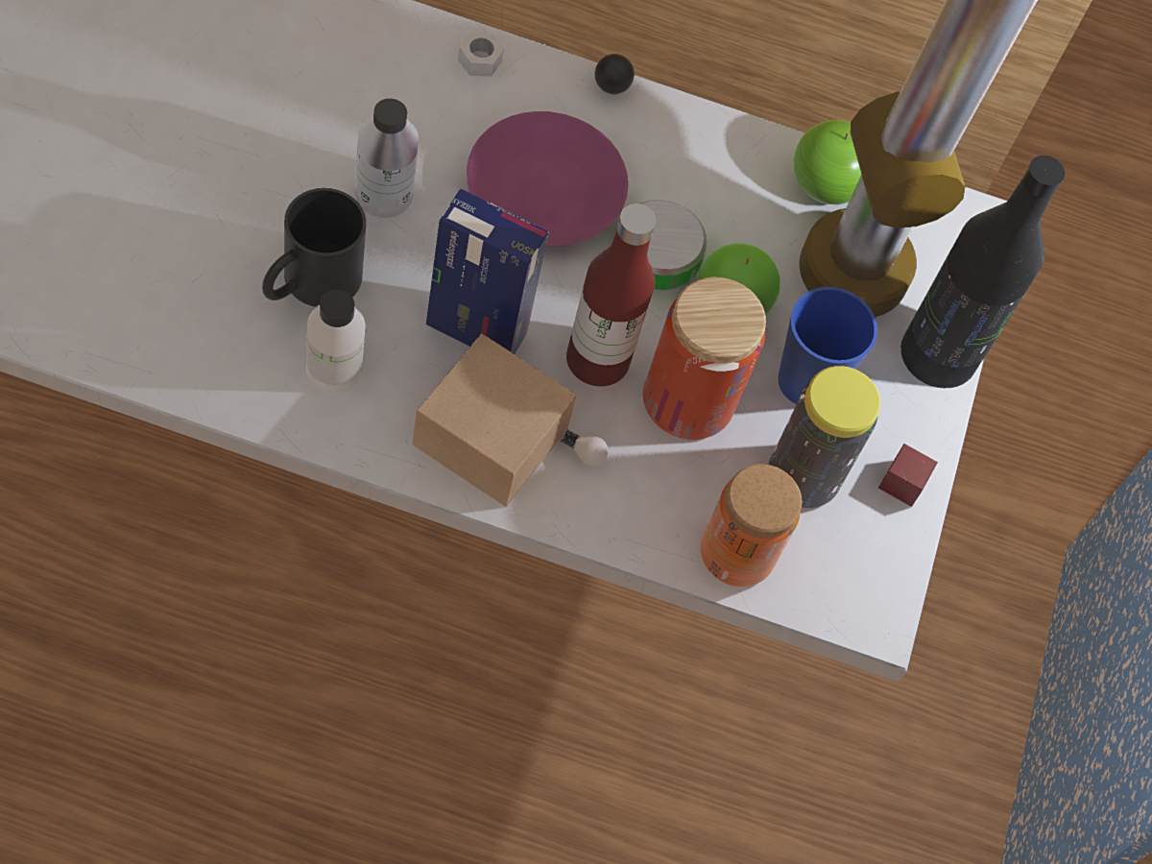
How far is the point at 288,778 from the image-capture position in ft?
7.396

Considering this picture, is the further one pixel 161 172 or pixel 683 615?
pixel 683 615

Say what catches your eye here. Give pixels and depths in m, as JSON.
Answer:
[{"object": "block", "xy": [907, 474], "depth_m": 1.774}]

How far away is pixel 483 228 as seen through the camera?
1671 millimetres

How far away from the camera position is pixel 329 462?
1743mm

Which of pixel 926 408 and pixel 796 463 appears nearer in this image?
pixel 796 463

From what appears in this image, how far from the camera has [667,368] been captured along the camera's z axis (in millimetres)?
1721

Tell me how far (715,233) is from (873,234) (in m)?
0.175

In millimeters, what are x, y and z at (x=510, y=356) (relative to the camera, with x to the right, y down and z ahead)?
(-58, -67, 1741)

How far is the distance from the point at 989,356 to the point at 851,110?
0.501 meters

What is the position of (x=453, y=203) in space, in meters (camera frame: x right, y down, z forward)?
(-0.104, -0.195, 1.680)

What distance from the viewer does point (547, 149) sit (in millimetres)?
1927

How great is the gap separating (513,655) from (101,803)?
50.3 centimetres

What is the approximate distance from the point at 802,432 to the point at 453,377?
12.06 inches

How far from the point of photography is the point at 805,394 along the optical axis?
1.676 metres

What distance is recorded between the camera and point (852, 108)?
7.553 ft

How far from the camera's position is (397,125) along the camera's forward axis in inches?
69.55

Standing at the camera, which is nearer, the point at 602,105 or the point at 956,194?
the point at 956,194
